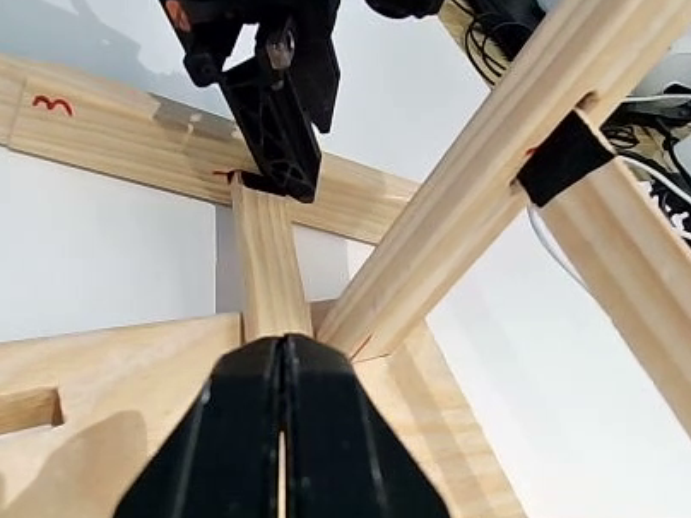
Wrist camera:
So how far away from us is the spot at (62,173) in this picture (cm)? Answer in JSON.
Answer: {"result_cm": 21.6}
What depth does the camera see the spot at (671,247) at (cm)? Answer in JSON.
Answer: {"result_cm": 14.2}
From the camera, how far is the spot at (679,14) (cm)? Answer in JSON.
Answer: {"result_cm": 14.7}
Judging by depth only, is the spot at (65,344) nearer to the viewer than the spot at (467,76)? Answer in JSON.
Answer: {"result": true}
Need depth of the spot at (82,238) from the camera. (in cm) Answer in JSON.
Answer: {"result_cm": 20.3}
